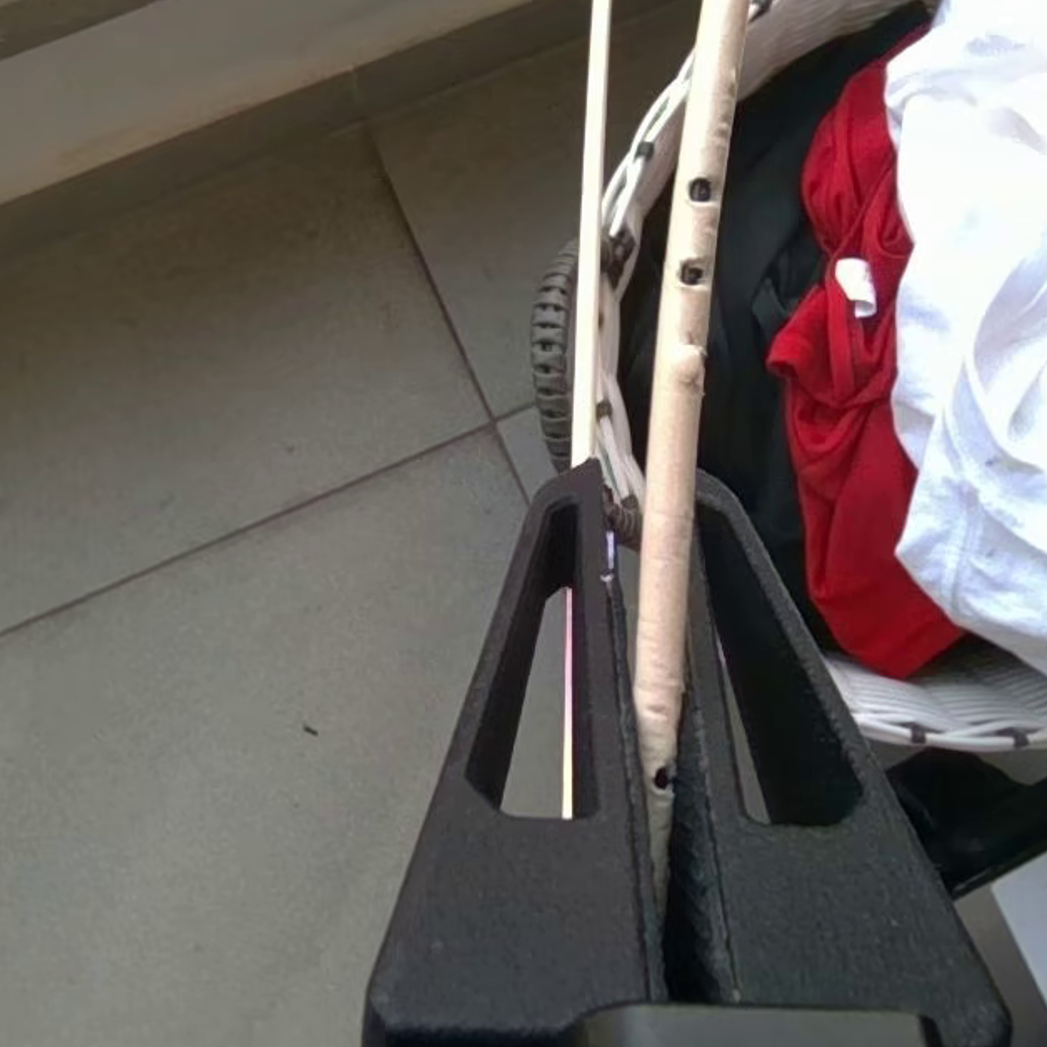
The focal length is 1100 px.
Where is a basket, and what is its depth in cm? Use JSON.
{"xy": [979, 706], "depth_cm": 48.1}
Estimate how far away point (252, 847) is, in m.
0.743
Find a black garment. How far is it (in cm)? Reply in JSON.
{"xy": [772, 264], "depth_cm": 47.1}
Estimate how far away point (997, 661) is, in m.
0.517
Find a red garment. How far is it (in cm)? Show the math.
Location: (832, 355)
Edges: (817, 131), (887, 673)
Apparent size = √((887 − 817)² + (673 − 131)²) = 547 px
Actual size ≈ 24.4 cm
Distance from the camera = focal length × actual size / apparent size = 1100 × 24.4 / 547 = 49.1 cm
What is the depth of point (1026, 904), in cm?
53.4
